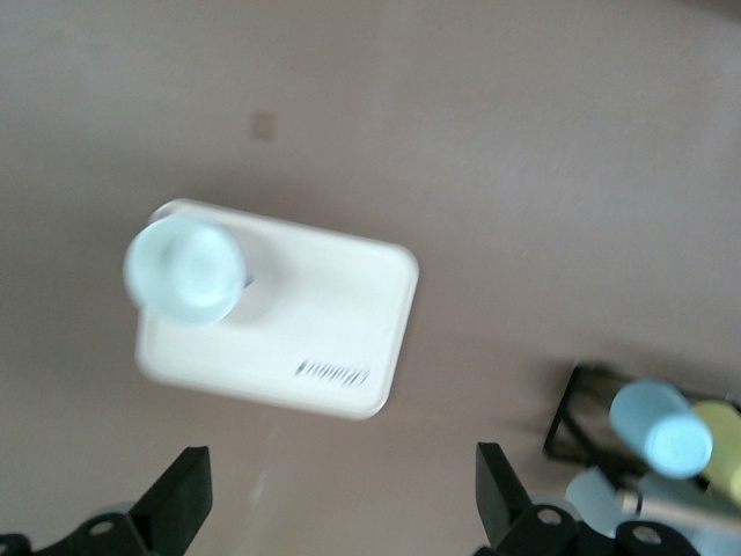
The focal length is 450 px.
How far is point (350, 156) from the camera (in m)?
0.496
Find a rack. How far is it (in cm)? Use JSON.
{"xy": [567, 417], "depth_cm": 55.1}
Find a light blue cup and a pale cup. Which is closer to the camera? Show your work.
Light blue cup: pixel (660, 429), depth ≈ 40.5 cm
Pale cup: pixel (185, 272), depth ≈ 50.7 cm
Comparison: 40.5 < 50.7
Closer: light blue cup
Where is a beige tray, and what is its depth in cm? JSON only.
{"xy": [325, 330], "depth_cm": 54.4}
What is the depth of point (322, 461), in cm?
59.1
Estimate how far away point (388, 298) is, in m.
0.535
